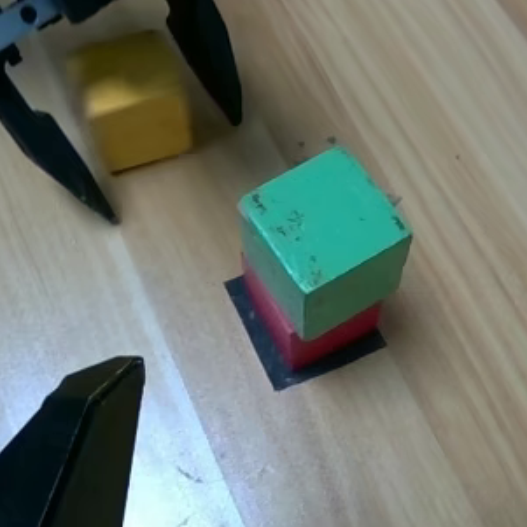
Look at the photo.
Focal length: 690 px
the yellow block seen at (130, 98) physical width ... 0.043 m.
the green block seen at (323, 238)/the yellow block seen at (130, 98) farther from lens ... The yellow block.
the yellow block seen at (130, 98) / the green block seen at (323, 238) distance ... 0.119 m.
